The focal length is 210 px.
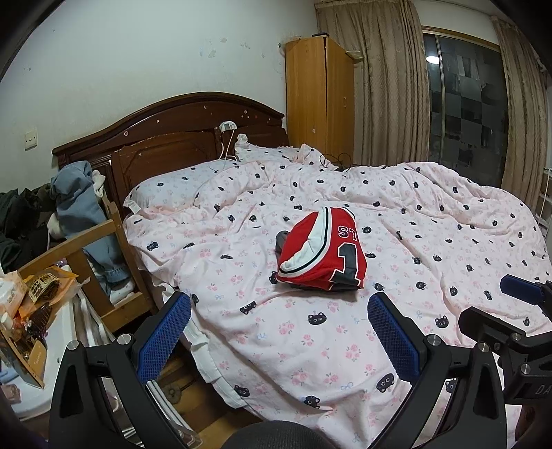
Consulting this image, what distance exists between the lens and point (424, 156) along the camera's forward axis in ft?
5.28

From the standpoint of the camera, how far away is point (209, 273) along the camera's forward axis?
1.475 ft

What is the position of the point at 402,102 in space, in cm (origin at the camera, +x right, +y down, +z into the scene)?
(124.2, -129.7, 152.5)

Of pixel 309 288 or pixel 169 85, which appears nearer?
pixel 309 288

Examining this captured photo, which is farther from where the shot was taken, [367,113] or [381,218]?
[367,113]

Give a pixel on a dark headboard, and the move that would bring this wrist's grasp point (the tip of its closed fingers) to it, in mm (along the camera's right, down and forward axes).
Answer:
(179, 124), offset (-592, -695, 942)

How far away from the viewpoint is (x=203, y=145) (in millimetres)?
1204

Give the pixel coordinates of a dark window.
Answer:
(466,111)

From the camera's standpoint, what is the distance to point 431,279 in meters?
0.41

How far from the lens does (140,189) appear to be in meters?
0.78

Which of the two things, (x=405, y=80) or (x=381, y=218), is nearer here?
(x=381, y=218)

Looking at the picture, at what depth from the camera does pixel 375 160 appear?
1976mm

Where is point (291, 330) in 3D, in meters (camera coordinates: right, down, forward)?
(0.025, 0.167, 0.340)

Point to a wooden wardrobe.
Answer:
(321, 100)

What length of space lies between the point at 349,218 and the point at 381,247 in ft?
0.49

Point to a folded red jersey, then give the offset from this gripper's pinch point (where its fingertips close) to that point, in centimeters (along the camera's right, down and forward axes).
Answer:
(324,256), offset (9.8, 1.2, 29.2)

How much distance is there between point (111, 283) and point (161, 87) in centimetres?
114.1

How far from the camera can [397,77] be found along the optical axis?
55.63 inches

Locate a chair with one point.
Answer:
(88,269)

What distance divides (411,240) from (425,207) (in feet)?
1.08

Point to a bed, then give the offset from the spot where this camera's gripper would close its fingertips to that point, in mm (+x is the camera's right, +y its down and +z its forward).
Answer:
(431, 214), offset (674, -115, 611)

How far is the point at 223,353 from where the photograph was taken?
0.35m

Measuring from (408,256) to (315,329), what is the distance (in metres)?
0.37
